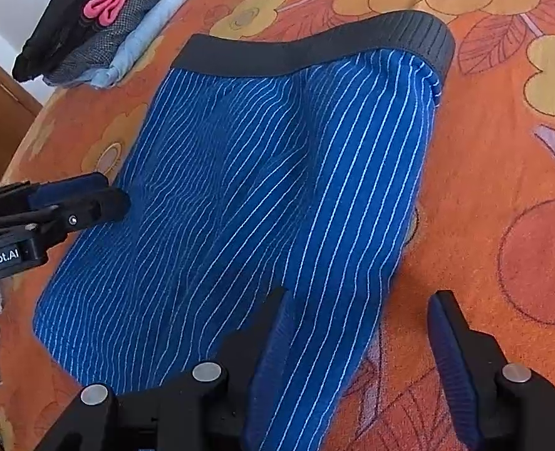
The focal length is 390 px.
Please tell me the depth of the surface at (255, 210) as seen from the camera.
Answer: about 15.4 cm
What is the true 3D distance from the surface at (255, 210) to the surface at (173, 191)?
Answer: about 6.5 cm
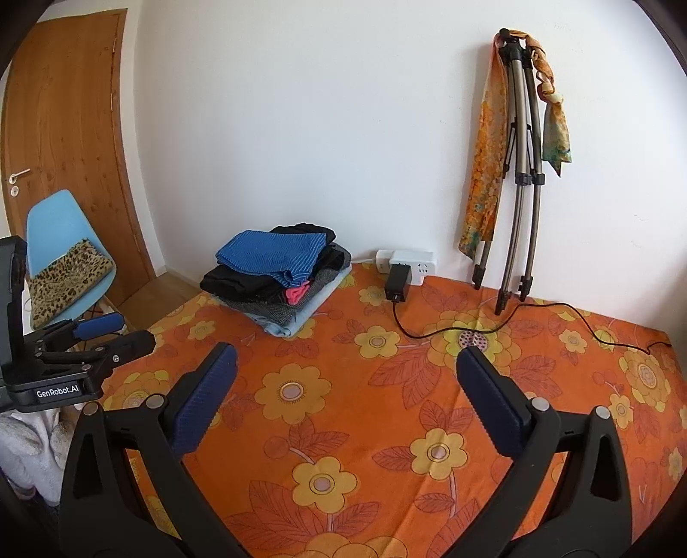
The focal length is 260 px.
Please tell me the depth of the surface at (503, 463) as seen from the camera.
Answer: about 20.0 cm
What is the true 3D distance from the surface at (463, 160) to the surface at (302, 221)?
Answer: about 44.3 cm
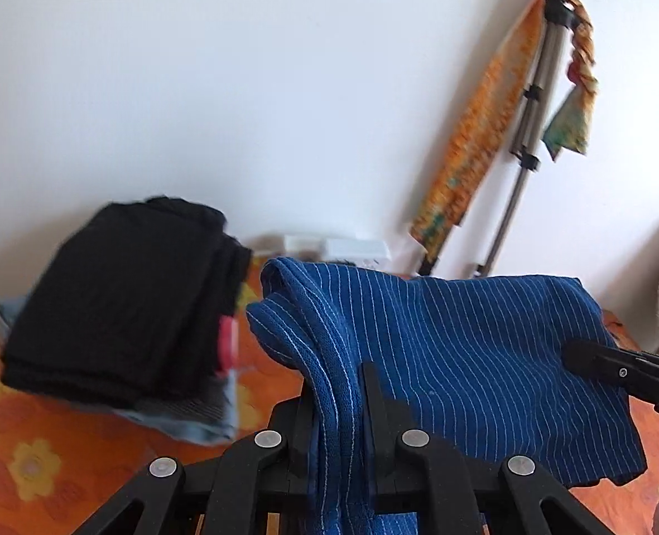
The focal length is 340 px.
Please tell me the depth of the surface at (611, 152) as seen from the camera.
Answer: about 44.0 cm
What is the true 3D distance from the surface at (360, 186) to the surface at (309, 204)?
Answer: about 7.4 cm
